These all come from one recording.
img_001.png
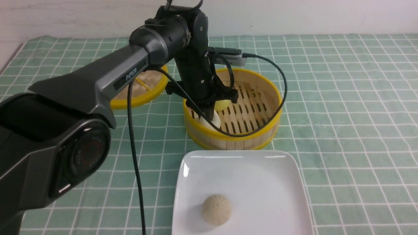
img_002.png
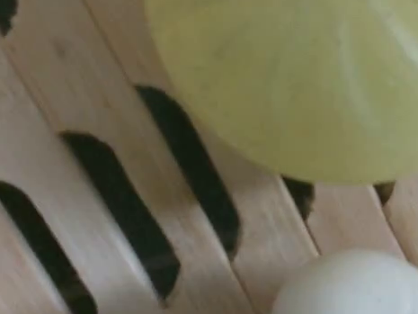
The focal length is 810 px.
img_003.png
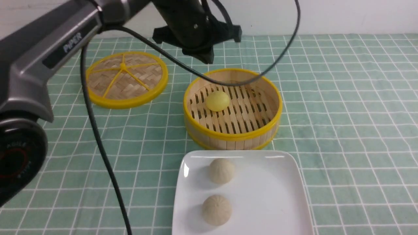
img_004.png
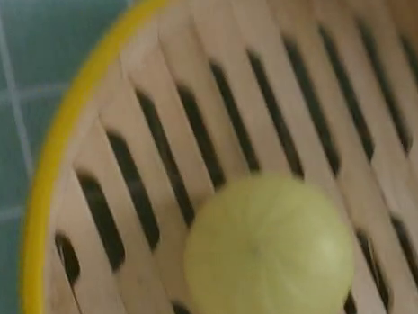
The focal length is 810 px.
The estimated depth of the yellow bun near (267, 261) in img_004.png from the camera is 24.8 centimeters.
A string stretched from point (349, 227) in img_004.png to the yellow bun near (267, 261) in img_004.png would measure 4.7 centimeters.
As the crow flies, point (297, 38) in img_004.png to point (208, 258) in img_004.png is 8.9 centimeters.
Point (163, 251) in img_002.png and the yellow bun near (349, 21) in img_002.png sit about 5.8 centimeters from each other.
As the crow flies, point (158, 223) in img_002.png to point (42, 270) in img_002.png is 2.0 centimeters.
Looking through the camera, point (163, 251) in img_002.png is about 13.9 centimeters away.
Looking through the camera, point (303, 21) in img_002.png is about 9.9 centimeters away.
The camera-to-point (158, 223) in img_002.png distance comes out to 13.6 centimeters.
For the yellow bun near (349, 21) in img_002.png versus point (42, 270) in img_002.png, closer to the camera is the yellow bun near (349, 21) in img_002.png.
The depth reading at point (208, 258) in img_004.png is 25.5 centimeters.
